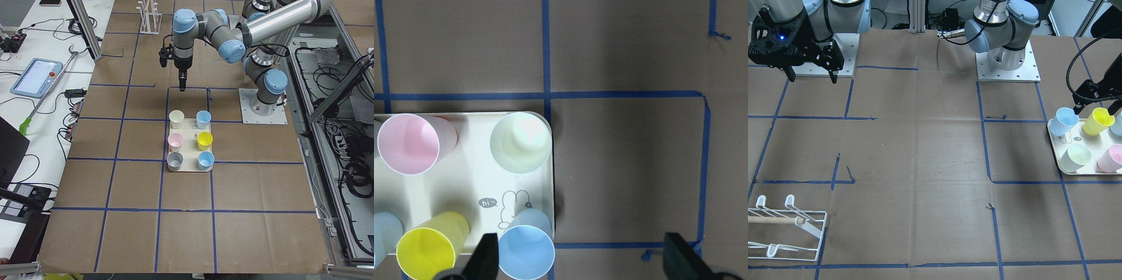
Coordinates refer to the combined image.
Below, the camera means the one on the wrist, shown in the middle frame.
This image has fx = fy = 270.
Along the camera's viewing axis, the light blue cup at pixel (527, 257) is 38.8 centimeters out.
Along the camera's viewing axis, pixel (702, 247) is 43.6 centimeters out.
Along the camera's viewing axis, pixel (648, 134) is 41.1 centimeters out.
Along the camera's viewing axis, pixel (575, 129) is 41.0 centimeters out.
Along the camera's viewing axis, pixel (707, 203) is 42.6 centimeters out.
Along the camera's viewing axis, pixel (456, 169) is 41.7 centimeters out.
